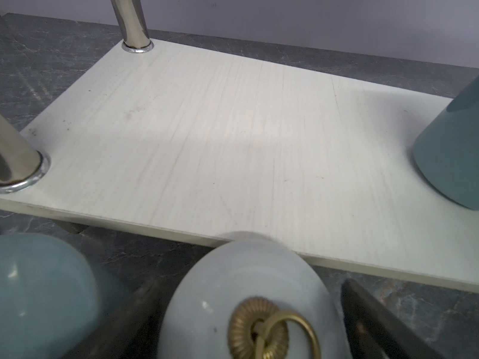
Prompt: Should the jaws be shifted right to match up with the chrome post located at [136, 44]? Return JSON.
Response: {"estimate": false}

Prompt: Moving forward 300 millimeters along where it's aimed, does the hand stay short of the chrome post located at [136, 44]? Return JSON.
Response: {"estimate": false}

